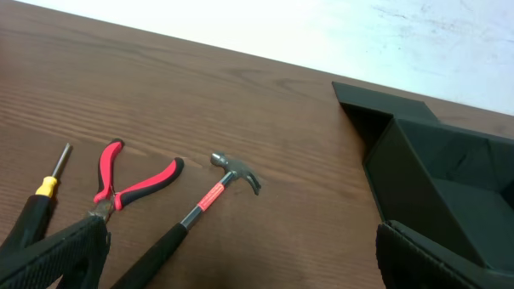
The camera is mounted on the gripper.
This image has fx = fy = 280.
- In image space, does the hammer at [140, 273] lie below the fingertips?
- Yep
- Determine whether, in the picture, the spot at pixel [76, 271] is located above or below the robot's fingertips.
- Below
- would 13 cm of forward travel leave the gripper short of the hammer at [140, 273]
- Nope
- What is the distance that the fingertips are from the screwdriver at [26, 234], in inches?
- Approximately 7.5 in
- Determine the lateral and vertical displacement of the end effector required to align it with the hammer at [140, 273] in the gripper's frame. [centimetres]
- 7.6 cm to the left, 11.0 cm down
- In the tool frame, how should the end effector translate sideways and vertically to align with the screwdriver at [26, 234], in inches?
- 6.2 in to the left, 3.1 in down
